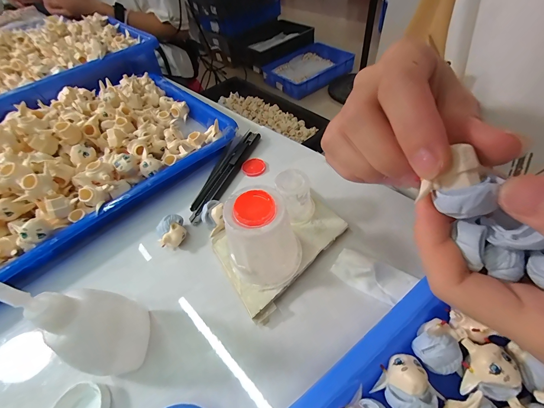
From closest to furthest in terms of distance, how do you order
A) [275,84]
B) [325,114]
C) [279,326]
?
[279,326] → [325,114] → [275,84]

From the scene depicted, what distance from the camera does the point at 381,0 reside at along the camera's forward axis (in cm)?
130.7

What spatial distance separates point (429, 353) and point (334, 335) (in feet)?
0.177

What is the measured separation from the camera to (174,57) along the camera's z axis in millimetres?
915

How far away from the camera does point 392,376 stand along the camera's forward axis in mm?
139

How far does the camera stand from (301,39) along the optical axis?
203.5cm

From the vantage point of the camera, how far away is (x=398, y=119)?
0.346 ft

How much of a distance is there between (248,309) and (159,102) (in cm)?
30.2

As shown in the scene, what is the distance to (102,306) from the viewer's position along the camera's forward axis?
5.76 inches

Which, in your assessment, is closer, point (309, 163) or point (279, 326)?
point (279, 326)

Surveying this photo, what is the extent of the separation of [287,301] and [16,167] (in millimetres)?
252

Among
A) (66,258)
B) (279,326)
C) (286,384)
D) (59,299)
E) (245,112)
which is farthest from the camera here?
(245,112)

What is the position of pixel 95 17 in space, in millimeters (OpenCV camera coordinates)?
(-338, -358, 483)

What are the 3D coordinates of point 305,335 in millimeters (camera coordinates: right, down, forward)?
(23, 90, 171)

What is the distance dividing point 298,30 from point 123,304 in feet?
7.364

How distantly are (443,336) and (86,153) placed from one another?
1.053ft

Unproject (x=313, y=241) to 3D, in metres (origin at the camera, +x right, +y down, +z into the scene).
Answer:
(0.034, 0.031, 0.207)

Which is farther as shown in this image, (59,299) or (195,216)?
(195,216)

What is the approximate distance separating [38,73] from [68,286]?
1.057 ft

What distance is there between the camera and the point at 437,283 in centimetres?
10.6

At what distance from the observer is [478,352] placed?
0.137 m

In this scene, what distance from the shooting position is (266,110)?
0.798 m

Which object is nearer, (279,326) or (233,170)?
(279,326)
